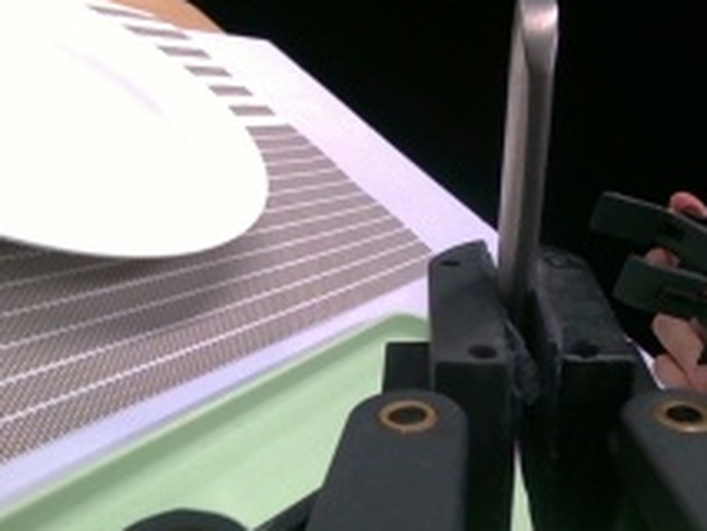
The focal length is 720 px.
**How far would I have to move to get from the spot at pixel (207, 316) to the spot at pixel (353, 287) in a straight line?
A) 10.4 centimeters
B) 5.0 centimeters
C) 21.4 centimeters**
A)

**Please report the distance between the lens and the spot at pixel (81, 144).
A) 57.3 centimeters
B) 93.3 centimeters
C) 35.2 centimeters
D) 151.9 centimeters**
C)

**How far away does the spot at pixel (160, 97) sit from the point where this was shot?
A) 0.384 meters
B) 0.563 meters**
A)

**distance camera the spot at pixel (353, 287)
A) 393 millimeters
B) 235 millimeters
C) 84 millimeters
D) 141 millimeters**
A)

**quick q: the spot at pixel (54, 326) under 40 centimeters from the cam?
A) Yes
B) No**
A)

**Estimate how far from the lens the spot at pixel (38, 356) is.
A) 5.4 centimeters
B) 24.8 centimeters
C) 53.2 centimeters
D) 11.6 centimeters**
B)

